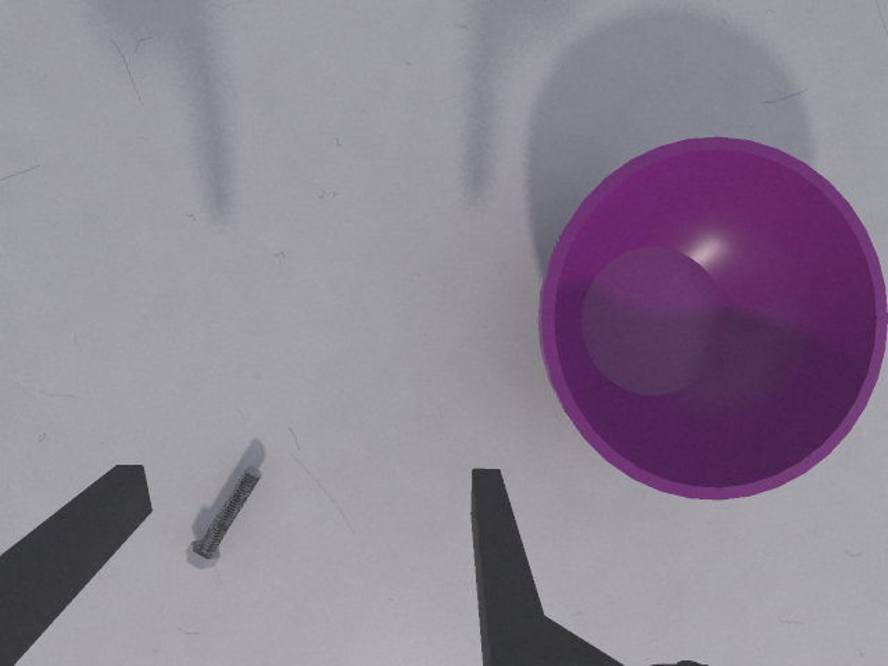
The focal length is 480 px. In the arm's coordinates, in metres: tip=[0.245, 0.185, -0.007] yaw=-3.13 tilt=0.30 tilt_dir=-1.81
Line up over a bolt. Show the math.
Bolt: pixel (222, 522)
Where the gripper would land: (344, 432)
Error right in the picture ≈ -0.033 m
Error up in the picture ≈ -0.024 m
Picture right, in the arm's axes = (cos(yaw), sin(yaw)) = (cos(-3.13), sin(-3.13)) = (-1.000, -0.012)
Picture up, in the arm's axes = (-sin(yaw), cos(yaw)) = (0.012, -1.000)
Move = error right * picture right + error up * picture up = -0.033 * (-1.000, -0.012) + (-0.024) * (0.012, -1.000) = (0.033, 0.024) m
Target = tip + move = (0.245, 0.185) + (0.033, 0.024) = (0.278, 0.209) m
Distance to move = sqrt(0.033^2 + 0.024^2) = 0.041 m
Lined up before the move (within 0.02 m)? 0.041 >= 0.02, so no
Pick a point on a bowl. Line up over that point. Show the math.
Bowl: pixel (713, 318)
Where the gripper would land: (344, 432)
Error right in the picture ≈ 0.110 m
Error up in the picture ≈ 0.035 m
Picture right, in the arm's axes = (cos(yaw), sin(yaw)) = (cos(-3.13), sin(-3.13)) = (-1.000, -0.012)
Picture up, in the arm's axes = (-sin(yaw), cos(yaw)) = (0.012, -1.000)
Move = error right * picture right + error up * picture up = 0.110 * (-1.000, -0.012) + 0.035 * (0.012, -1.000) = (-0.110, -0.036) m
Target = tip + move = (0.245, 0.185) + (-0.110, -0.036) = (0.135, 0.149) m
Distance to move = sqrt((-0.110)^2 + (-0.036)^2) = 0.116 m
Lined up before the move (within 0.02 m)? 0.116 >= 0.02, so no
